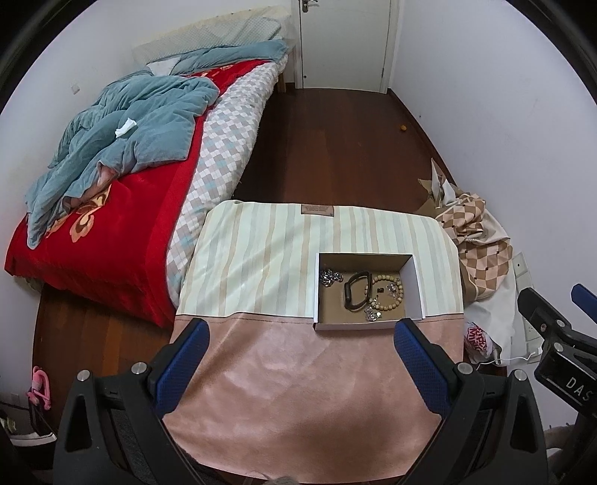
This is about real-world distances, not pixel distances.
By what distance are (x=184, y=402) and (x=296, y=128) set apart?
63.63 inches

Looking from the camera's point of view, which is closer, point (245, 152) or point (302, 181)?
point (245, 152)

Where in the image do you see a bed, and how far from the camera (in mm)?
(112, 231), 435 mm

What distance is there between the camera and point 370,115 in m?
1.552

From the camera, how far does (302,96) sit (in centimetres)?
174.0

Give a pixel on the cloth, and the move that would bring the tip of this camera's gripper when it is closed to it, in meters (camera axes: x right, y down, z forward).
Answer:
[261,243], offset (-0.079, -0.056, 0.338)

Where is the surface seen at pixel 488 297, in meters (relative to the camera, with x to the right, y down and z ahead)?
(0.731, 0.172, 0.650)

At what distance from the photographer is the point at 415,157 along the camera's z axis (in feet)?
4.240

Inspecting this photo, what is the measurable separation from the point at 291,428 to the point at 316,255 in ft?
0.998

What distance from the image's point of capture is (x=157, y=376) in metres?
0.063

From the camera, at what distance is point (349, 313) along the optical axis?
39.9 cm

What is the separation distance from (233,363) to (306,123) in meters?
1.597

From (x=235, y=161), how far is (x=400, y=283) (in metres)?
0.549

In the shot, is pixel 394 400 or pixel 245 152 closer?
pixel 394 400

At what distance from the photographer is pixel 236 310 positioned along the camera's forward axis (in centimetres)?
39.7

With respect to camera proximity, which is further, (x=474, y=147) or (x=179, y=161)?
(x=474, y=147)

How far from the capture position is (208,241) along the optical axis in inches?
18.60

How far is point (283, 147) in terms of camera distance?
1.330 m

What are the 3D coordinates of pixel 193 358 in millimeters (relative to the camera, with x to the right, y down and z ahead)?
(-49, 49, 89)
